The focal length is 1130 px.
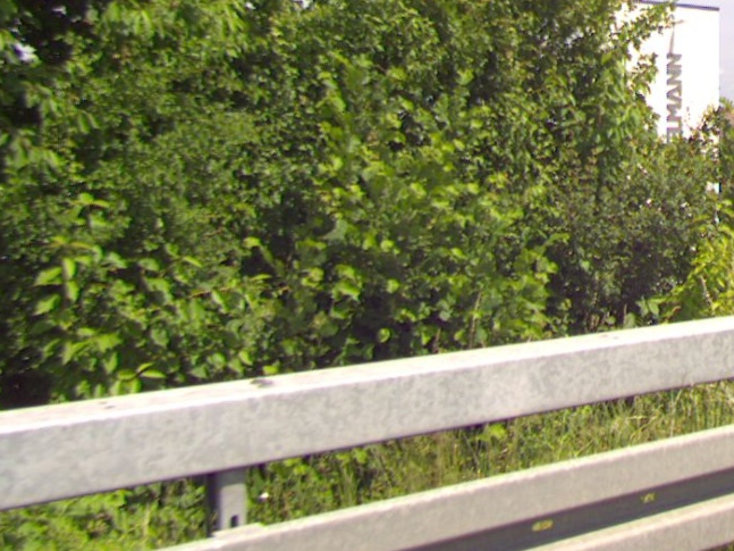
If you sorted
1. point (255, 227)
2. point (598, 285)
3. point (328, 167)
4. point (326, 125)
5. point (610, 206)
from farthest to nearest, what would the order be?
point (610, 206), point (598, 285), point (255, 227), point (326, 125), point (328, 167)

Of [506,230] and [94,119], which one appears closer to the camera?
[94,119]

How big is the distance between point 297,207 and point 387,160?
54 cm

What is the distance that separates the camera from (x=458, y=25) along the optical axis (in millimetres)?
7209

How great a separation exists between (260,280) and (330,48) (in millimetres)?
1393

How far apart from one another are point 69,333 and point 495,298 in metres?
2.02

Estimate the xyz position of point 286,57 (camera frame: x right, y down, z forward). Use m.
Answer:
(-0.45, -1.21, 6.71)

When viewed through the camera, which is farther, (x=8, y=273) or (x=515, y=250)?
(x=515, y=250)

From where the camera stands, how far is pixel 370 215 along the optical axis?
19.6 feet

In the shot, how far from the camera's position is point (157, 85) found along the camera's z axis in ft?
21.1

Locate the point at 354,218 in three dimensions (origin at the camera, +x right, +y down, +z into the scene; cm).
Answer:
(-6, -29, 621)

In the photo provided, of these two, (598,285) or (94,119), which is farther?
(598,285)

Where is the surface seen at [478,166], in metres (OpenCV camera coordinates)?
(0.71, -0.66, 7.26)

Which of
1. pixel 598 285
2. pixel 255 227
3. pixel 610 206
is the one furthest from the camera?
pixel 610 206

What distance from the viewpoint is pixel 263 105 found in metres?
6.73

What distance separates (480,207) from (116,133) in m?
2.08

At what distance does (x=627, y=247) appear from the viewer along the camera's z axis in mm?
7678

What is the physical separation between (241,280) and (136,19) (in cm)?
136

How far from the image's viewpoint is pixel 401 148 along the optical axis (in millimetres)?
7136

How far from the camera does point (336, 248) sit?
5967mm

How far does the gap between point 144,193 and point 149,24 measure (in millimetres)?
817

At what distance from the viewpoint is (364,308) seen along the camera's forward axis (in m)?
6.16

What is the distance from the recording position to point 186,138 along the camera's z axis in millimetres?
5755
